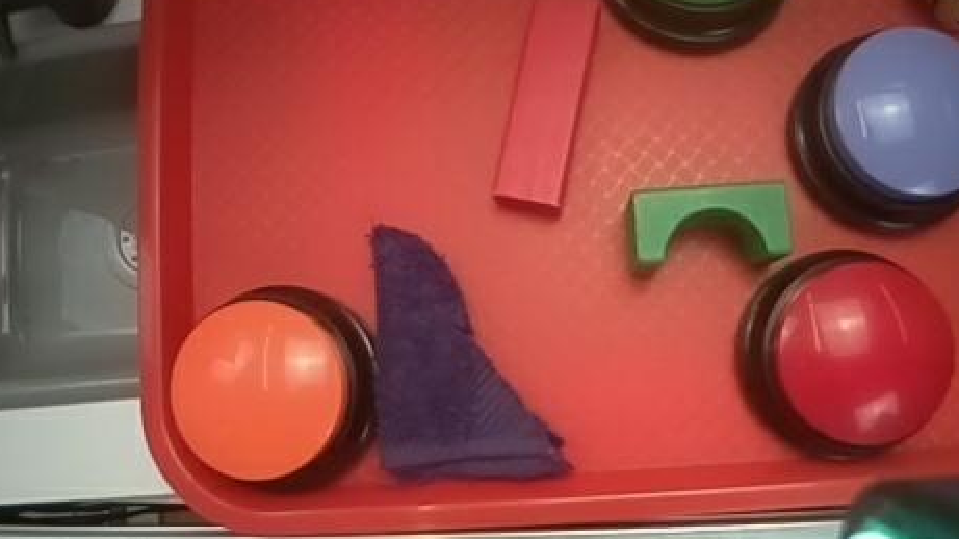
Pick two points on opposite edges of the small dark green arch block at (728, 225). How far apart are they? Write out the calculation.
Actual span ≈ 6.3 cm
Opposite edges: (631, 232), (791, 221)
Span in pixels = √((791 - 631)² + (232 - 221)²) = 160 px
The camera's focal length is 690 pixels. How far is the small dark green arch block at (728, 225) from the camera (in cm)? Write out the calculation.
Distance from the camera = focal length · actual span / span in pixels = 690 · 6.3 / 160 = 27.2 cm
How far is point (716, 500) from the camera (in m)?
0.279
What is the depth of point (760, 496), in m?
0.278
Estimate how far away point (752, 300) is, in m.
0.294
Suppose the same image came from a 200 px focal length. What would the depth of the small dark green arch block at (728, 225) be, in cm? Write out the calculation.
Distance from the camera = focal length · actual span / span in pixels = 200 · 6.3 / 160 = 7.9 cm
